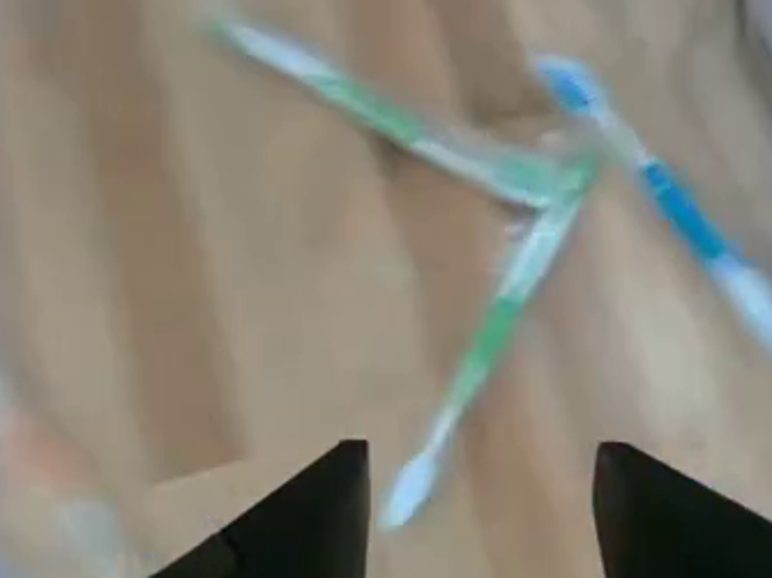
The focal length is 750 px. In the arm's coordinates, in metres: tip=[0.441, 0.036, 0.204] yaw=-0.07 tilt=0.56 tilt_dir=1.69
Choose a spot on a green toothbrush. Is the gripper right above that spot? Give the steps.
Green toothbrush: pixel (487, 346)
Where the gripper would land: (499, 484)
Offset right in the image ~ -0.004 m
Offset up in the image ~ 0.058 m
Image right, in the arm's axes = (cos(yaw), sin(yaw)) = (cos(-0.07), sin(-0.07)) = (0.998, -0.070)
Image up, in the arm's axes = (-sin(yaw), cos(yaw)) = (0.070, 0.998)
Move = offset right * image right + offset up * image up = -0.004 * (0.998, -0.070) + 0.058 * (0.070, 0.998) = (0.000, 0.058) m
New position = tip + move = (0.441, 0.036) + (0.000, 0.058) = (0.441, 0.094) m
Length of the move = sqrt(0.000**2 + 0.058**2) = 0.058 m
Lined up (within 0.02 m)? 0.058 >= 0.02, so no
